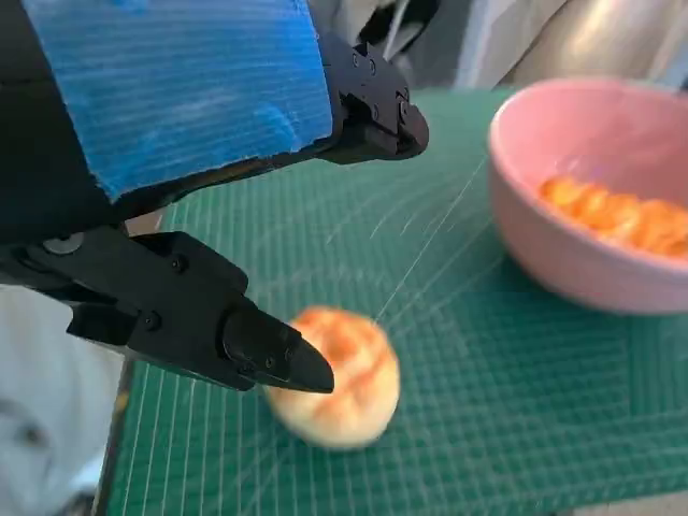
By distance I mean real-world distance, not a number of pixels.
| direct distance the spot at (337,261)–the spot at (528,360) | 6 in. |
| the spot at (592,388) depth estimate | 10 in. |
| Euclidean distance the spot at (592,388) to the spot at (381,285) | 6 in. |
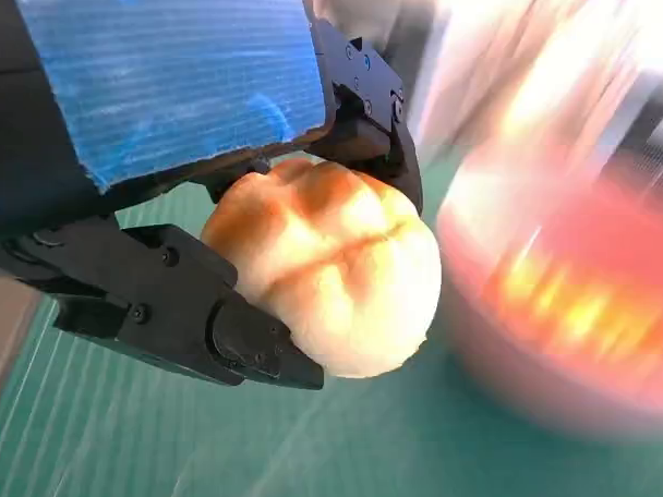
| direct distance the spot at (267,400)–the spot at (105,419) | 4 in. |
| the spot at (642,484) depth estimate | 10 in. |
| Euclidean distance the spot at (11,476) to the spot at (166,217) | 9 in. |
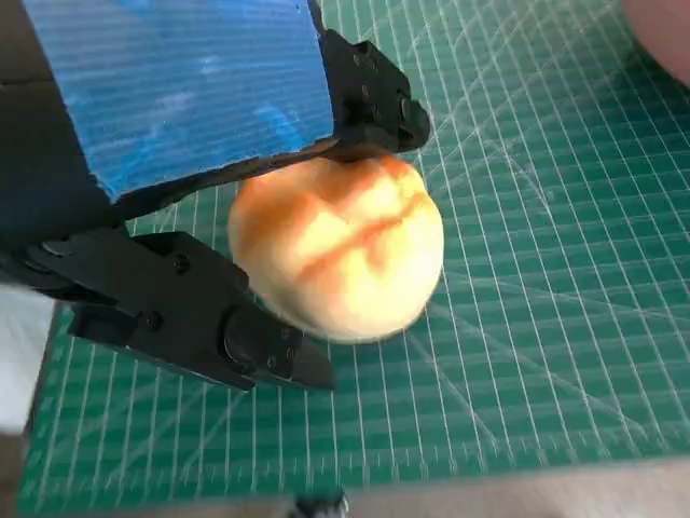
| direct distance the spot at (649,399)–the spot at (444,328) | 3 in. |
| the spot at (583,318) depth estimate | 6 in. |
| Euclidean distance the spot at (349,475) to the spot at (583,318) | 4 in. |
